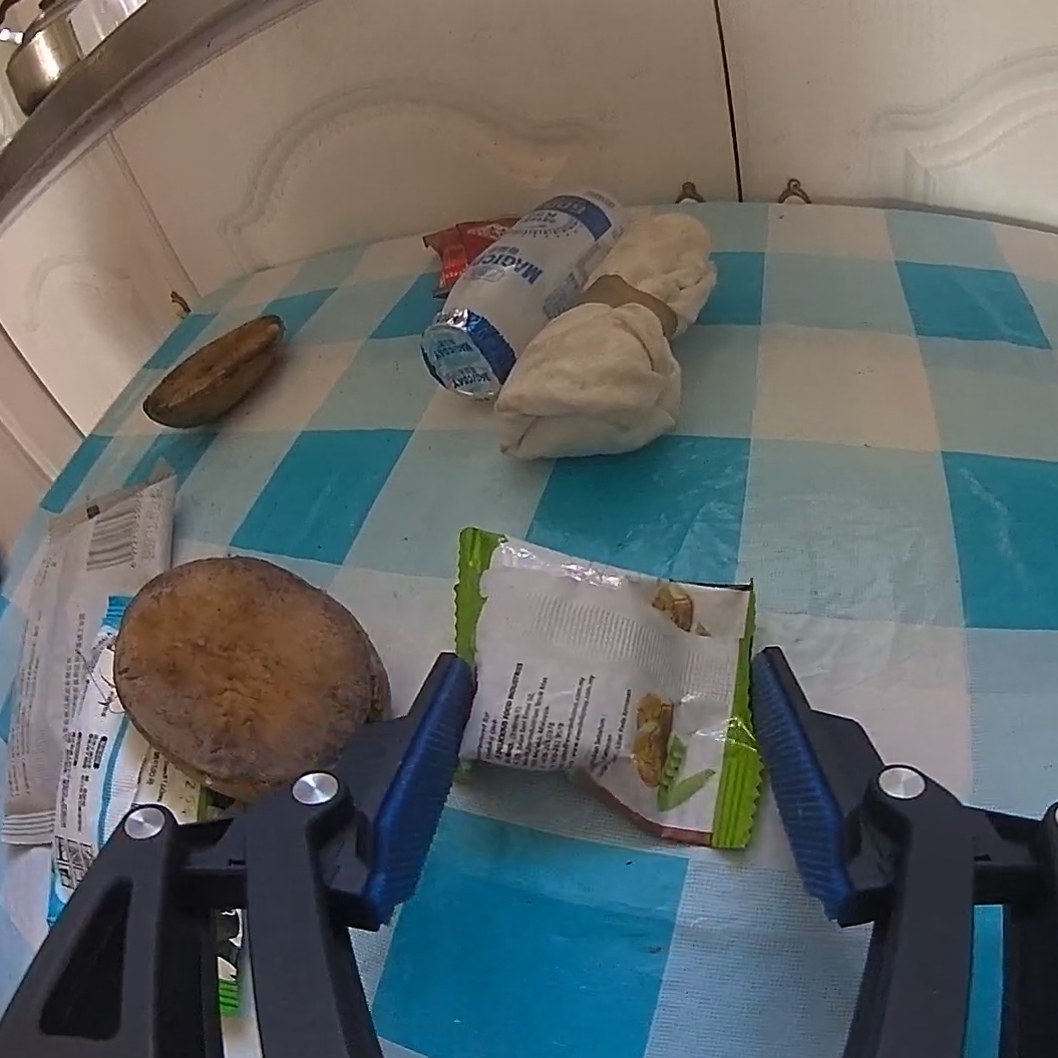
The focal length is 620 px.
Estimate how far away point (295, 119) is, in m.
0.267
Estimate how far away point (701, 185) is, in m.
0.280
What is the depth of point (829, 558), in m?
0.144
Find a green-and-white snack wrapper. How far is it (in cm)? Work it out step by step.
Location: (614, 691)
Endpoints: (589, 786), (630, 571)
Size in pixels = sqrt((630 - 589)**2 + (786 - 571)**2) = 219 px
Actual size ~ 4.5 cm
Distance = focal length * actual size / size in pixels = 620 * 4.5 / 219 = 12.7 cm
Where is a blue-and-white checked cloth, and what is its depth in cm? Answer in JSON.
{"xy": [1015, 531], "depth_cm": 13.8}
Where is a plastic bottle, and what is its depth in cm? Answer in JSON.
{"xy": [513, 300], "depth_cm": 18.3}
